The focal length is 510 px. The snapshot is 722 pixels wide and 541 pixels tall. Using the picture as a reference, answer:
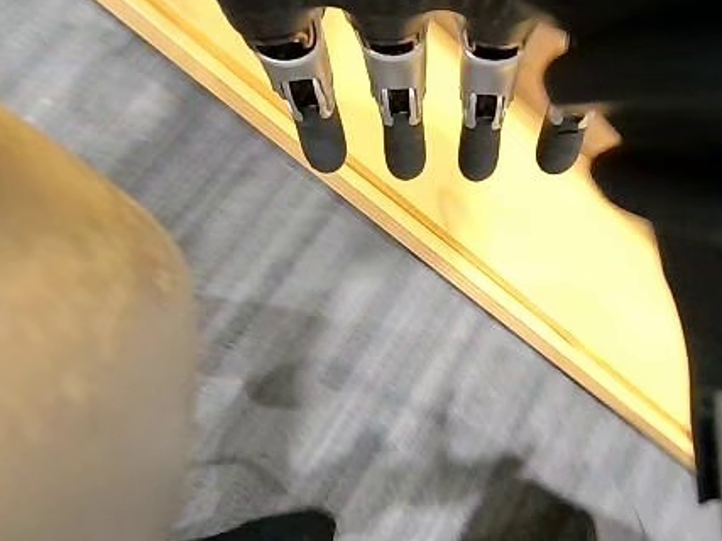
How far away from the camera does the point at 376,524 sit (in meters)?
0.590

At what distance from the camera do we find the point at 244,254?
0.571m

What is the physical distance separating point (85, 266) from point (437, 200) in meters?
0.339

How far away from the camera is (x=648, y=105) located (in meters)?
0.051

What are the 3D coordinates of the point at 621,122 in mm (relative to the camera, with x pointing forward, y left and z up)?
(57, -31, 18)

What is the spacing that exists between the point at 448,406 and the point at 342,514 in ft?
0.542

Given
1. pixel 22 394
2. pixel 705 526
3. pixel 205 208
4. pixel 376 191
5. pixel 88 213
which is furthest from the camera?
pixel 705 526

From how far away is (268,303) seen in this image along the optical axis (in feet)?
1.885

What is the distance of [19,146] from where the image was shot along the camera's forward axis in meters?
0.118

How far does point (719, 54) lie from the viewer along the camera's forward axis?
0.041 meters

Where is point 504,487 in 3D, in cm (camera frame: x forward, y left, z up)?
(62.5, -17.9, -26.8)

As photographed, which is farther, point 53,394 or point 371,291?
point 371,291

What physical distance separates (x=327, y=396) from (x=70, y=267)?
493 millimetres

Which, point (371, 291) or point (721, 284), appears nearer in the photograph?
point (721, 284)

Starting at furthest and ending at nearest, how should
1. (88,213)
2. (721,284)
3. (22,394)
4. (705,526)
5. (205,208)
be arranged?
(705,526) > (205,208) > (88,213) > (22,394) > (721,284)

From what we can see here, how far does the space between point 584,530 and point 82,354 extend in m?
0.717

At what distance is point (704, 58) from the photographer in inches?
1.65

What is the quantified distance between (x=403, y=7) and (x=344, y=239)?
1.702ft

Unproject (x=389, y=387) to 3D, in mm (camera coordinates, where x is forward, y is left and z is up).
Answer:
(599, -35, -135)

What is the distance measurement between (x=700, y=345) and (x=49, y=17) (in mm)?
650

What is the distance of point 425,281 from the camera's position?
61.4 cm

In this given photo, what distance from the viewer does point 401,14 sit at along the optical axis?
80mm
